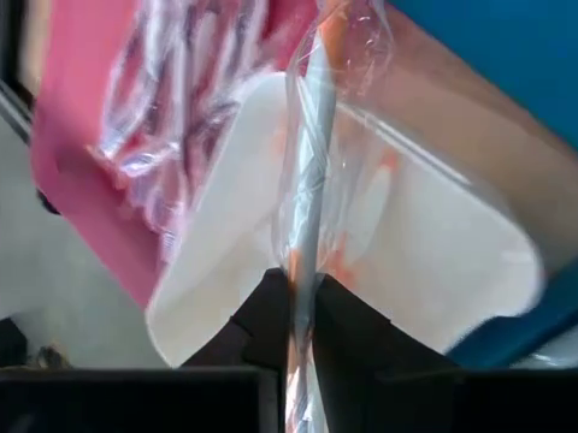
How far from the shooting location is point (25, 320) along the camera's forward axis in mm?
2562

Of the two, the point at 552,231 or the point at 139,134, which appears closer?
the point at 552,231

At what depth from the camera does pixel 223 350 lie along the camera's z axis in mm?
63

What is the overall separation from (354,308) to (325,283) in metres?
0.016

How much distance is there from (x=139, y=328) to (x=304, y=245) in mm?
1999

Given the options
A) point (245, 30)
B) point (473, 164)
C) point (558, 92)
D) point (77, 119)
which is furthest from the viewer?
point (77, 119)

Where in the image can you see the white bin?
[402, 241]

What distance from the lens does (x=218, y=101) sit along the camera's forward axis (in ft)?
0.838

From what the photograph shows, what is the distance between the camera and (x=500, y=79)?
0.191m

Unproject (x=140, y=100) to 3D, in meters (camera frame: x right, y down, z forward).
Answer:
(-0.116, -0.090, 0.296)

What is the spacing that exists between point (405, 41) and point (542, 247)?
125mm

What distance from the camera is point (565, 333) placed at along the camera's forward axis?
191mm

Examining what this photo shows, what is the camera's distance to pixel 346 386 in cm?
7.0

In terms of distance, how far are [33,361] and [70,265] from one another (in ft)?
3.359

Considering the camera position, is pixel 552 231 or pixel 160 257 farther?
pixel 160 257

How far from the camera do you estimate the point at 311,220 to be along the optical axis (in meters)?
0.105

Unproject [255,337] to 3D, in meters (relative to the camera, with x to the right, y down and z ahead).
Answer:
(-0.006, 0.021, 0.068)

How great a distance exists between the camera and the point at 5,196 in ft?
7.617
